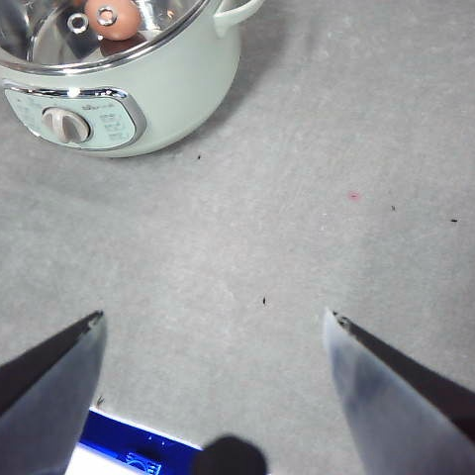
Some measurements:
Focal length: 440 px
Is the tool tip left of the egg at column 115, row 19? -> no
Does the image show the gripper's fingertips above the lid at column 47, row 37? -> no
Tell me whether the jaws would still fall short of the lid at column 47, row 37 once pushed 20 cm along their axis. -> yes
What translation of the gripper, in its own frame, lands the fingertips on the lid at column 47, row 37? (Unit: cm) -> left by 18.1 cm, then up by 9.7 cm, then forward by 39.3 cm
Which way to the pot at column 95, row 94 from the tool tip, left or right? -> left
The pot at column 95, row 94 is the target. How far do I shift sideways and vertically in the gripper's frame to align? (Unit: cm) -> left by 10.1 cm, then up by 4.9 cm
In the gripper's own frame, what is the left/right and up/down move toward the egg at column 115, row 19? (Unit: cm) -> left by 10.2 cm, then up by 11.0 cm
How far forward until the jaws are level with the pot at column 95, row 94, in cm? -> 25.8 cm
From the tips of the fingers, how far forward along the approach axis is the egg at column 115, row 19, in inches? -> 14.0 in
